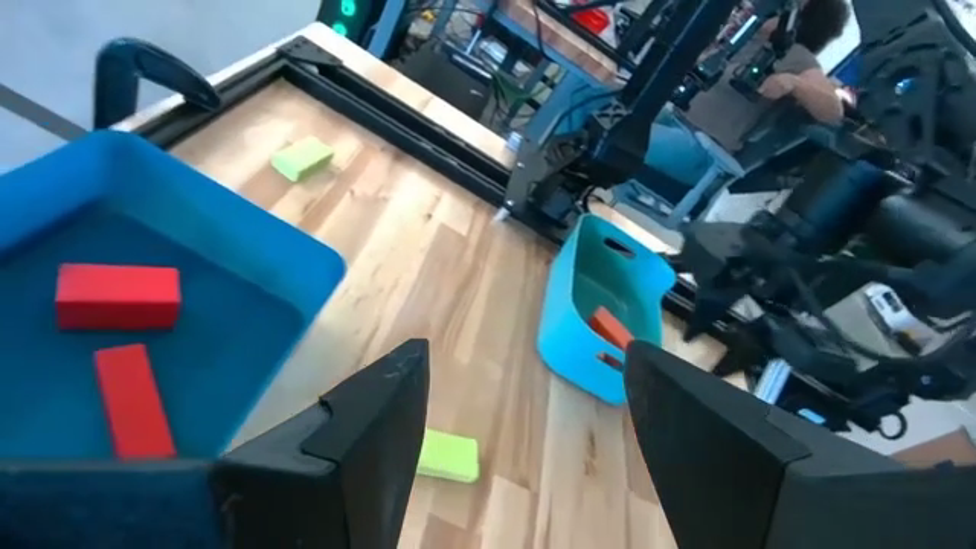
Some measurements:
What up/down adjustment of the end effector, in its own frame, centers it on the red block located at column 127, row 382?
Looking through the wrist camera, the vertical separation between the gripper's forward line and the red block located at column 127, row 382 is 97 mm down.
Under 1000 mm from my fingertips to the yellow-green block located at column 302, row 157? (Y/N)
Y
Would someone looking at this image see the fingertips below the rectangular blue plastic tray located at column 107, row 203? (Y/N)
Y.
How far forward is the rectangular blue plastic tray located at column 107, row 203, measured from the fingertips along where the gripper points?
Along where the gripper points, the separation between its tips and the rectangular blue plastic tray located at column 107, row 203 is 254 mm.
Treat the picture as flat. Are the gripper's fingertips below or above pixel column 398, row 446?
In the picture, the gripper's fingertips are above pixel column 398, row 446.
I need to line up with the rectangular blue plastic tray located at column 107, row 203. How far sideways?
The lateral shift required before the jaws line up with the rectangular blue plastic tray located at column 107, row 203 is 289 mm to the left.
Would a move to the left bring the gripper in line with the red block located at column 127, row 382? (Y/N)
Y
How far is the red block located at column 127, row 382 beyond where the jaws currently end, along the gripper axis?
Measured along the approach axis, the fingertips are short of the red block located at column 127, row 382 by 148 mm.
